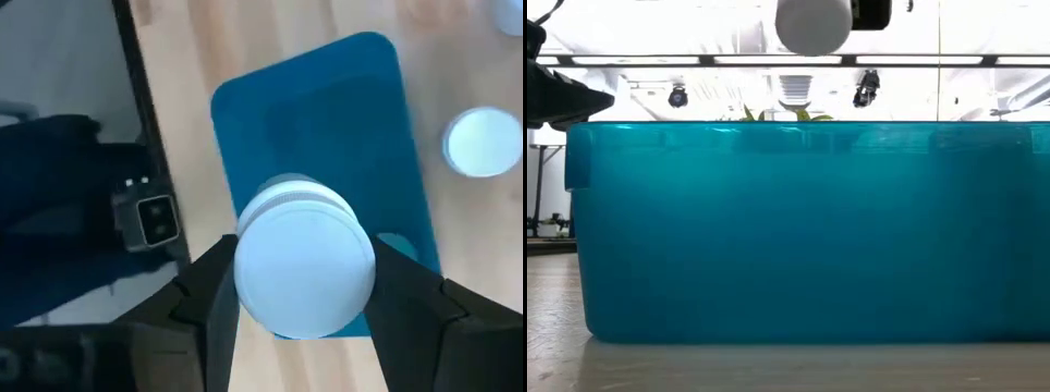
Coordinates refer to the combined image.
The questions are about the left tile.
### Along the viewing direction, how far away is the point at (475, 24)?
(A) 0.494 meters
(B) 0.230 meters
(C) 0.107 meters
(B)

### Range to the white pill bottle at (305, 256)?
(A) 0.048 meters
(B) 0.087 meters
(B)

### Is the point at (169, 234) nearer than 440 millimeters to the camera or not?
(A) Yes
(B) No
(A)

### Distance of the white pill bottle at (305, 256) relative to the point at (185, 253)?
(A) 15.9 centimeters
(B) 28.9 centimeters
(B)

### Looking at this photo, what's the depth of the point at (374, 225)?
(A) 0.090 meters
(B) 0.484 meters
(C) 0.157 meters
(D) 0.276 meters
(D)

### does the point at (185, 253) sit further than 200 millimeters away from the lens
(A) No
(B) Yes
(B)

